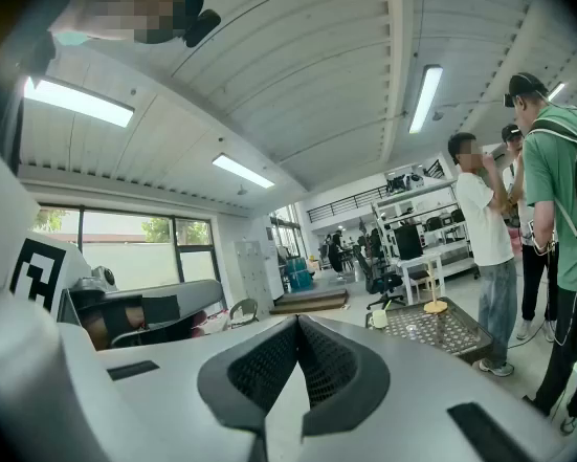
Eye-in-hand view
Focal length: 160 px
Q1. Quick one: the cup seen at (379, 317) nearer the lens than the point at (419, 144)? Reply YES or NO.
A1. YES

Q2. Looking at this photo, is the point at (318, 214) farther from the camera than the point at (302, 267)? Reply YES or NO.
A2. YES

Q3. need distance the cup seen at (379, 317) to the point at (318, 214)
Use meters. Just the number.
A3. 6.01

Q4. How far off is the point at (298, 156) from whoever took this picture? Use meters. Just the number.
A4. 2.52

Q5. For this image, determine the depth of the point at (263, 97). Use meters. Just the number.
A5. 1.35

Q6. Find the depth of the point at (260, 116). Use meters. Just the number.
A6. 1.59

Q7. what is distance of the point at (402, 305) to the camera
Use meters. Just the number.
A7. 1.88

